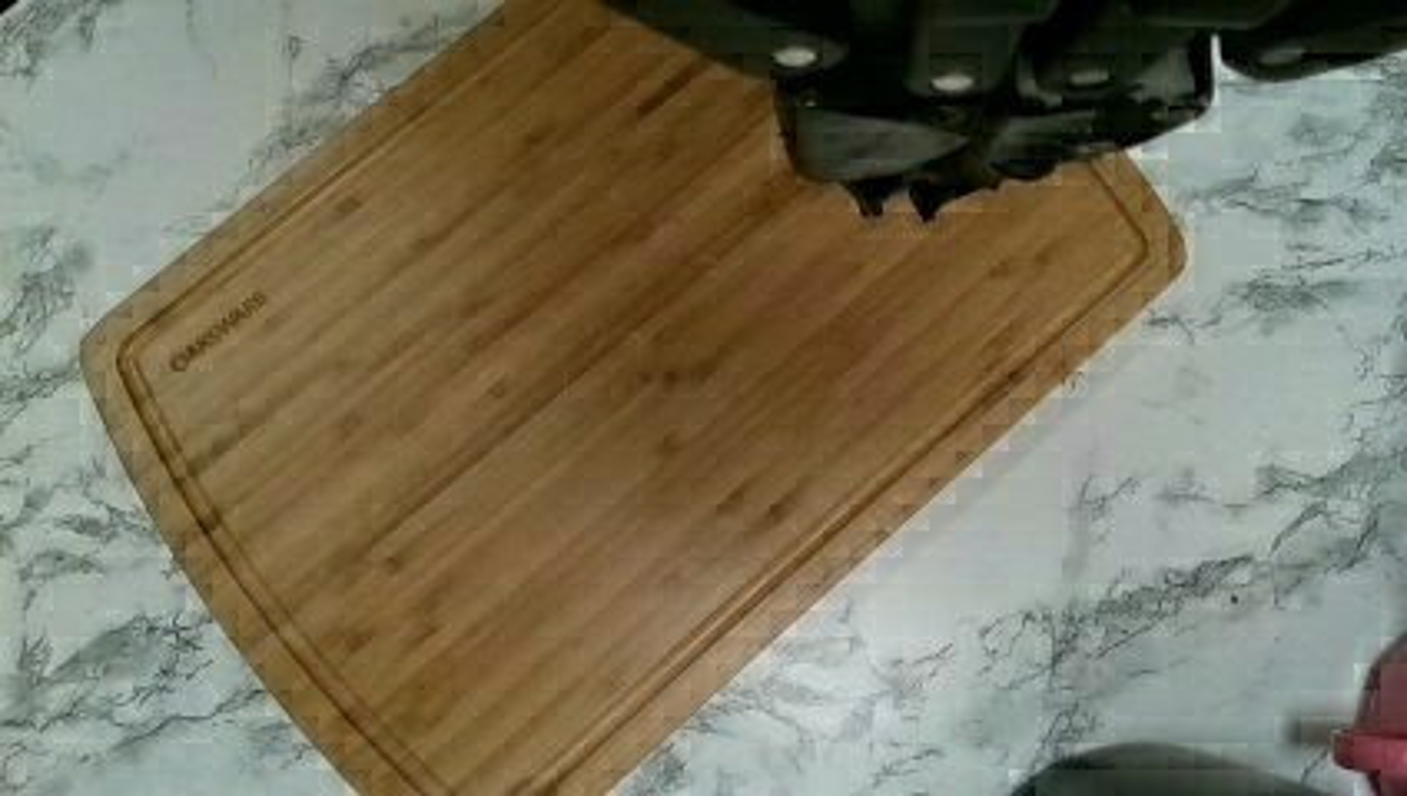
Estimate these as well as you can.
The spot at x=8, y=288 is 0.0 cm above the work surface.
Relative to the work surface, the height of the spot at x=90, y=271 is 0.0 cm.
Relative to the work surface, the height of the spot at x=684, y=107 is 1.7 cm.
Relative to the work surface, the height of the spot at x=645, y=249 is 1.5 cm.
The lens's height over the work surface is 43.7 cm.
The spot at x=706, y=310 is 1.5 cm above the work surface.
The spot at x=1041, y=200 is 1.8 cm above the work surface.
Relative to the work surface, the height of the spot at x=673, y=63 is 1.7 cm.
